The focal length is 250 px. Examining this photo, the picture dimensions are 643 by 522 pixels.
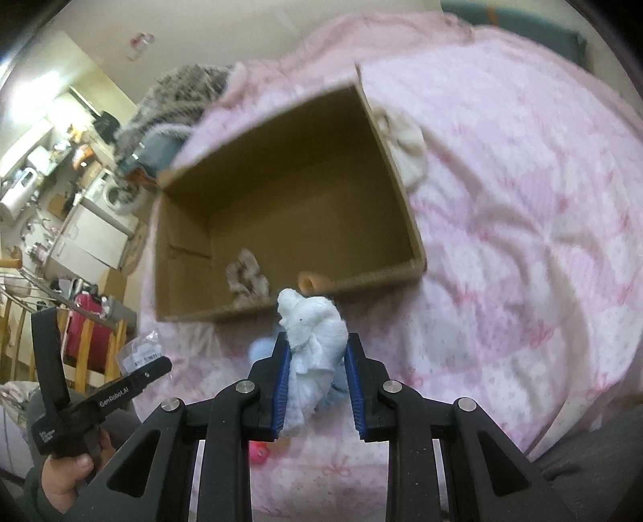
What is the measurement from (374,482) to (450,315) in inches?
5.96

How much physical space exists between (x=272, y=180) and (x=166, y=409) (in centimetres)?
31.8

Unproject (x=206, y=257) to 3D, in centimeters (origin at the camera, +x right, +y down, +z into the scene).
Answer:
(-16.9, -3.2, 34.4)

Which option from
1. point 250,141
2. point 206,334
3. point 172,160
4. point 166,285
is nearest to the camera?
point 250,141

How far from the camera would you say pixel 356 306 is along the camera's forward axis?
0.240 metres

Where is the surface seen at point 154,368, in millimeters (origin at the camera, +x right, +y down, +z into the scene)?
(-154, 84, 183)

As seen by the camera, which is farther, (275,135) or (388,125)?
(388,125)

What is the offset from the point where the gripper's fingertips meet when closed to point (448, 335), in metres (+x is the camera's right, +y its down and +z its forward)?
(0.106, 0.011, 0.053)

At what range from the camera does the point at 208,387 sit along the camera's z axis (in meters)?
0.273

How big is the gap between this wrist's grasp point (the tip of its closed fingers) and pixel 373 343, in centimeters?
9.8

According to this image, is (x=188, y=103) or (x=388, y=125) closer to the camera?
(x=388, y=125)

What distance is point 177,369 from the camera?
311 millimetres

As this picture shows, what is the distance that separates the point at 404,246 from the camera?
24.1 centimetres

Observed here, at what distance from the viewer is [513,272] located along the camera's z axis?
17.6 cm

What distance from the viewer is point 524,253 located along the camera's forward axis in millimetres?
171

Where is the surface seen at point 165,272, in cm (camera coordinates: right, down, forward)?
(-19.4, -0.8, 26.9)

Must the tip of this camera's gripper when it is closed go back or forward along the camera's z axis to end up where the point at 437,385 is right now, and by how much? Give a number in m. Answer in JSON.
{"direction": "forward", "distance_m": 0.040}

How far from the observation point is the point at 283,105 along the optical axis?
65.4 cm

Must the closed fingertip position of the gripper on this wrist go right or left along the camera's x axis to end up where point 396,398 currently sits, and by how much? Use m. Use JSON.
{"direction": "right", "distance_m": 0.023}

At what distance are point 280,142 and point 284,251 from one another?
0.432 ft

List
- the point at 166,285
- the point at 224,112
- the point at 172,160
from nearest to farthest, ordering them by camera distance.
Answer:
the point at 166,285
the point at 172,160
the point at 224,112

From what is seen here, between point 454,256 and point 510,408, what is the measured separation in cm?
15.4

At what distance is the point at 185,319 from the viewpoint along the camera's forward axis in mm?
241

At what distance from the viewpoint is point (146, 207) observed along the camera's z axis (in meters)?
0.761

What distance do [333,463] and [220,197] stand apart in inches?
14.18

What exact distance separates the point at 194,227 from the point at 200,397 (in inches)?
9.51

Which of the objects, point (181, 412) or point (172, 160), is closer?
point (181, 412)
